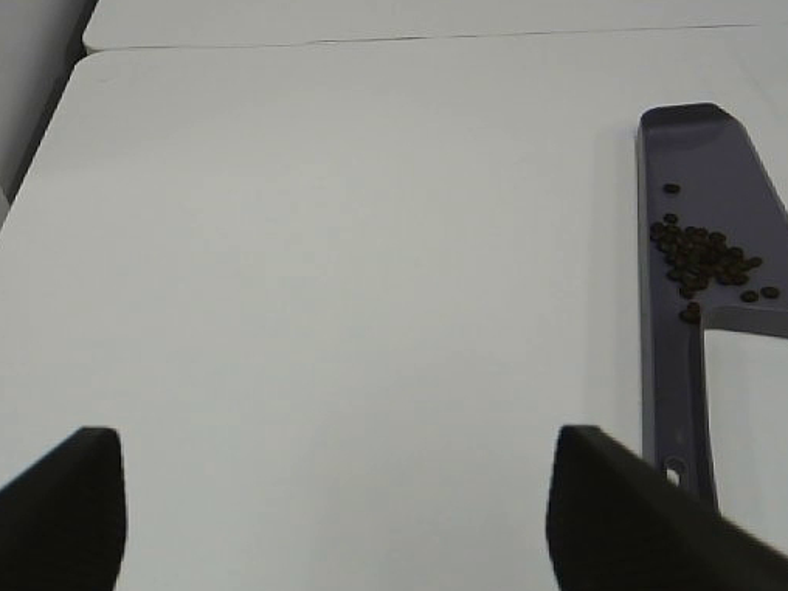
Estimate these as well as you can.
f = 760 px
Q1. What's the distance from my viewpoint to the beans at (x=700, y=259), in mm?
A1. Estimated at 495 mm.

Q2. Which way is the beans at (x=700, y=259), left or right of the gripper jaws?
A2. For the beans at (x=700, y=259), it's right.

